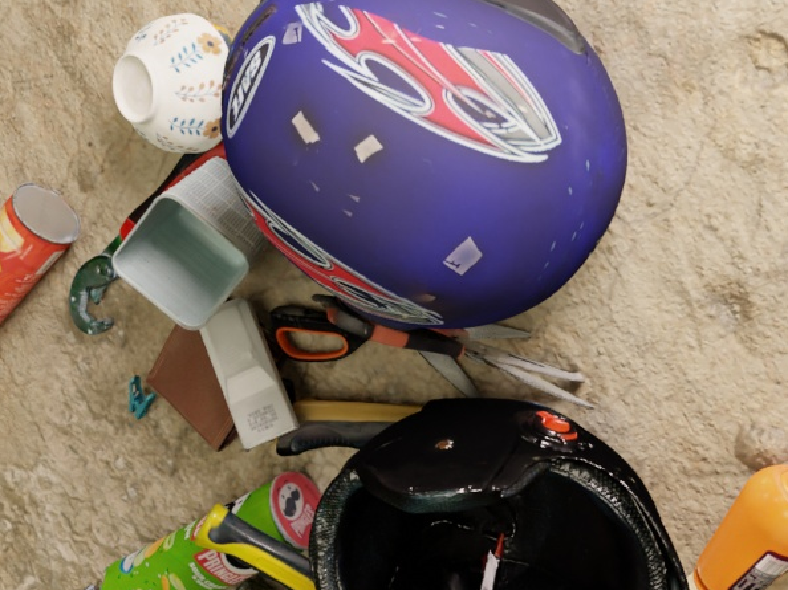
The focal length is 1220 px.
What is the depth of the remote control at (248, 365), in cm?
101.1
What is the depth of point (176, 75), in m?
0.95
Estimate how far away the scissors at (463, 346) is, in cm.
90.3
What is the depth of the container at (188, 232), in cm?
98.2
